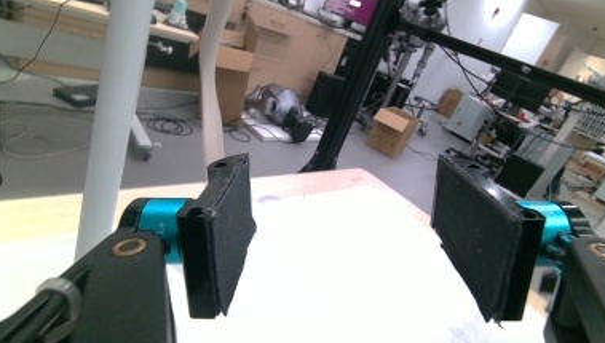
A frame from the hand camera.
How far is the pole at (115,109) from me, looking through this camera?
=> About 0.20 metres
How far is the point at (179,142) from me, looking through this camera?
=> About 1.97 metres
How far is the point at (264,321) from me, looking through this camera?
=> About 0.34 metres
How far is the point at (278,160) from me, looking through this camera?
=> About 2.25 metres
